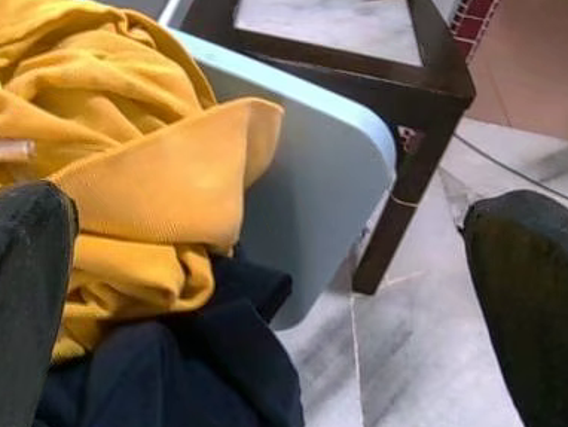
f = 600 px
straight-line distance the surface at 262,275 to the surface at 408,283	91.9 cm
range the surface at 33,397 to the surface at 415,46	90.9 cm
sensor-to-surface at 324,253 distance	38.3 cm
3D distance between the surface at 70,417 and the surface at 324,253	21.8 cm
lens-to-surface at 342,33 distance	91.1 cm
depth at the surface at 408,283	116.1 cm
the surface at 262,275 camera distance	28.1 cm
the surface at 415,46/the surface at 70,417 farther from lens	the surface at 415,46
